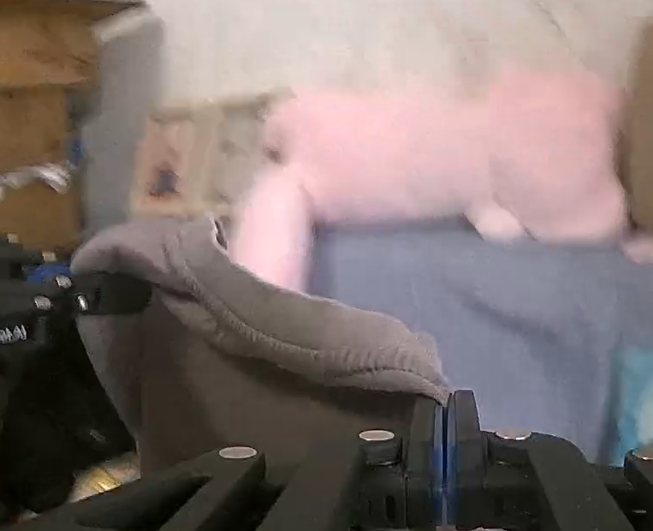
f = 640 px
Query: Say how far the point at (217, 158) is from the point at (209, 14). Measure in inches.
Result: 12.4 in
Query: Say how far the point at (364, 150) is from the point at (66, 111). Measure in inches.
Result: 31.0 in
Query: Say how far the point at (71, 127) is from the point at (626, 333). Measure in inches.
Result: 52.4 in
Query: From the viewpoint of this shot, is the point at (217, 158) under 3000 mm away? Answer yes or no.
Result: yes
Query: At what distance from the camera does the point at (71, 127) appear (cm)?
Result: Somewhere near 146.7 cm.
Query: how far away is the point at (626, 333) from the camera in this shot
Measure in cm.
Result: The point at (626, 333) sits about 70.3 cm away.
